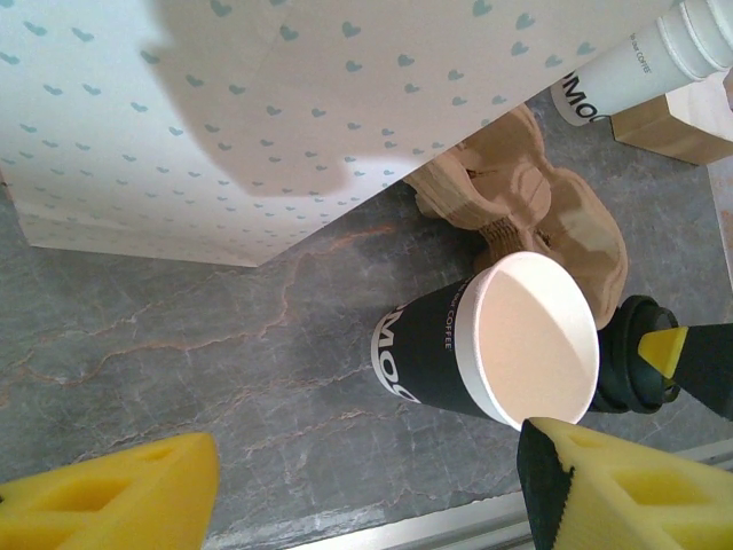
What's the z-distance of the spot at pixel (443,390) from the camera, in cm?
22.6
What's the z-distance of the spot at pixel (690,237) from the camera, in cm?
54.7
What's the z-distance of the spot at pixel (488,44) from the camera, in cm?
8.5
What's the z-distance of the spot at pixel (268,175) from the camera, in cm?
13.9
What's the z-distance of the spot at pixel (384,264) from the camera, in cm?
31.2
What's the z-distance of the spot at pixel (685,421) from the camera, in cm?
46.6
